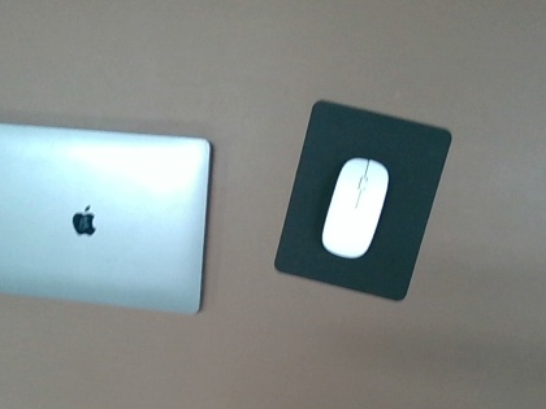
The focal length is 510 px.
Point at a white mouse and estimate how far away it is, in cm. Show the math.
Position in the image: (355, 208)
Edge pixels: (341, 256), (369, 159)
Span in the image = √((369 − 341)² + (256 − 159)²) = 101 px
Real span ≈ 11.4 cm
Depth = focal length × real span ÷ span in the image = 510 × 11.4 ÷ 101 = 57.6 cm
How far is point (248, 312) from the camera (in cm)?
63.1
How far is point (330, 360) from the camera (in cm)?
63.3
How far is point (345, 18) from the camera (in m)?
0.569
